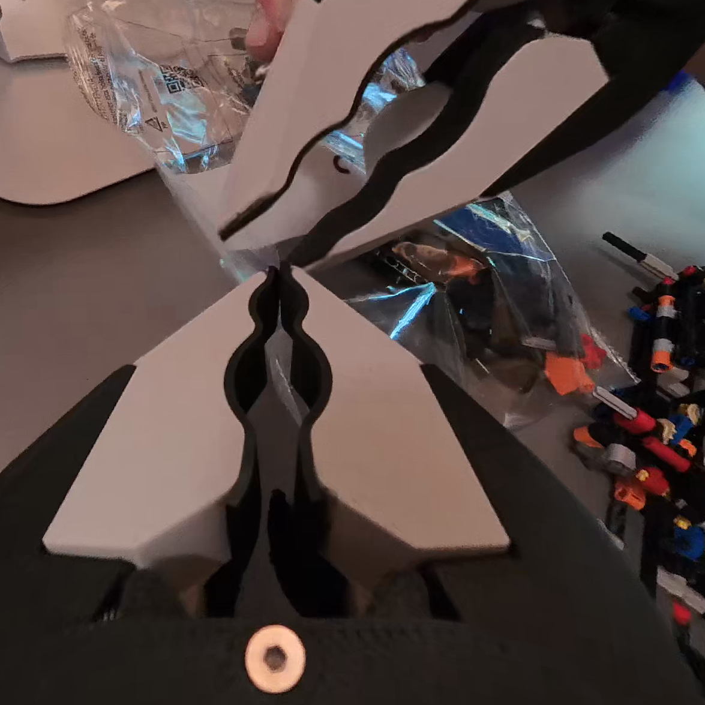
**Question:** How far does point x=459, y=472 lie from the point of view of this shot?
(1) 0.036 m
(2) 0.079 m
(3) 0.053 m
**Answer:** 2

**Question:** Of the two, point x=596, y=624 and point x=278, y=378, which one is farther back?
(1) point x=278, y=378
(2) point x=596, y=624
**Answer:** 1

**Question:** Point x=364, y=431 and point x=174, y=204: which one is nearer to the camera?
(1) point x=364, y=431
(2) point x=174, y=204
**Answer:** 1

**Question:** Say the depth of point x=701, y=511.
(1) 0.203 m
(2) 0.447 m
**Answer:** 1

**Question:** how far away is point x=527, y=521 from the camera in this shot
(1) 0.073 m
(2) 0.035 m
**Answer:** 1

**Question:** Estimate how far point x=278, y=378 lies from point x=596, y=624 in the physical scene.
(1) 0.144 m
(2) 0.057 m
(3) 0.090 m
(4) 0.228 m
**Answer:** 1

